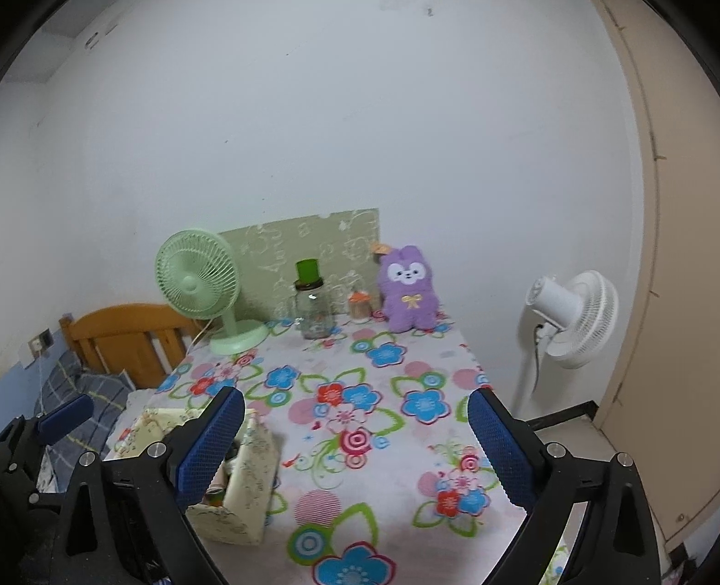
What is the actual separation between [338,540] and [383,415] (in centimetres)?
21.9

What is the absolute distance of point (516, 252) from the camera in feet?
2.476

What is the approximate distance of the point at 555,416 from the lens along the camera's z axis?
40.06 inches

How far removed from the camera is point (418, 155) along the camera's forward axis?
67.1 cm

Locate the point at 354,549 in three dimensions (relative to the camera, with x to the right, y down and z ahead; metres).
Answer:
(-0.005, 0.275, 0.210)

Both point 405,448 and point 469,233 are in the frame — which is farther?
point 469,233

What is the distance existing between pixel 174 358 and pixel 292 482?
78.9cm

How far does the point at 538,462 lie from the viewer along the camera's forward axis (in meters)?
0.060

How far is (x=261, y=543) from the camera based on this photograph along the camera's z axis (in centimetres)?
21.2

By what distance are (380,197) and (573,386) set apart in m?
1.158

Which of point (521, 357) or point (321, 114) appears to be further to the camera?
point (521, 357)

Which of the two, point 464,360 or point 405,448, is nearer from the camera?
point 405,448

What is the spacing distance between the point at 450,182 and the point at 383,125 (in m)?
0.235

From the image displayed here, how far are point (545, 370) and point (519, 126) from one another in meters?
0.884

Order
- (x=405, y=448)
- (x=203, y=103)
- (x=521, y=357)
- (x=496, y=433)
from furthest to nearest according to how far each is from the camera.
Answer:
(x=521, y=357) > (x=203, y=103) > (x=405, y=448) > (x=496, y=433)

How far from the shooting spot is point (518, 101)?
0.593m

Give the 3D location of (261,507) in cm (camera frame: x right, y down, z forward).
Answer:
(-11.4, 24.6, 24.1)

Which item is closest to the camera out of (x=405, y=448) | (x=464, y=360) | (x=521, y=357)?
(x=405, y=448)

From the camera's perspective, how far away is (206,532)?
0.618ft

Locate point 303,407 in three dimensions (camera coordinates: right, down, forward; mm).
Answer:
(-98, 198, 453)

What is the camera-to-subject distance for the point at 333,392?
1.597 feet

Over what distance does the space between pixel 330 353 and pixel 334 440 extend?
0.254m

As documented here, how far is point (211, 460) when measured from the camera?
7.5 cm
